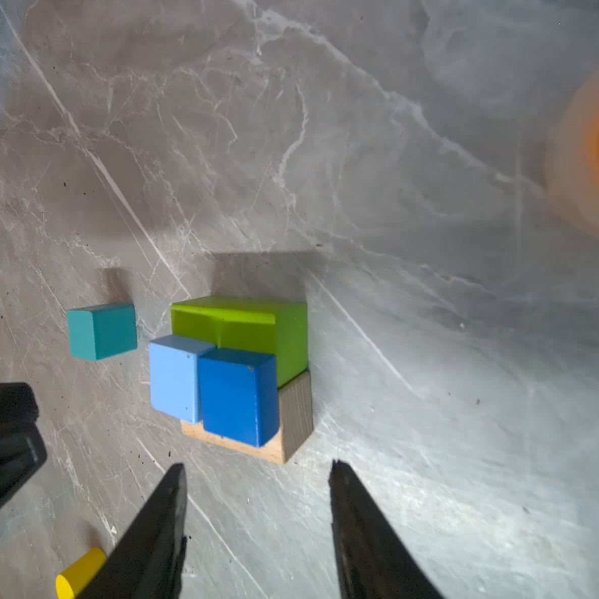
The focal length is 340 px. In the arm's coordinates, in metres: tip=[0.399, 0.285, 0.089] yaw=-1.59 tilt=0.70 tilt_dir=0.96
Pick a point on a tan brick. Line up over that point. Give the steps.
Tan brick: pixel (297, 413)
Where the gripper would land: (347, 393)
Offset right in the picture ≈ -0.017 m
Offset up in the picture ≈ -0.007 m
Picture right, in the arm's axes = (cos(yaw), sin(yaw)) = (cos(-1.59), sin(-1.59)) = (-0.019, -1.000)
Picture up, in the arm's axes = (-sin(yaw), cos(yaw)) = (1.000, -0.019)
Move = offset right · picture right + offset up · picture up = -0.017 · (-0.019, -1.000) + (-0.007) · (1.000, -0.019) = (-0.007, 0.017) m
New position = tip + move = (0.399, 0.285) + (-0.007, 0.017) = (0.392, 0.302) m
Length of the move = √((-0.007)² + 0.017²) = 0.018 m
Lined up before moving (within 0.02 m)? 0.018 < 0.02, so yes
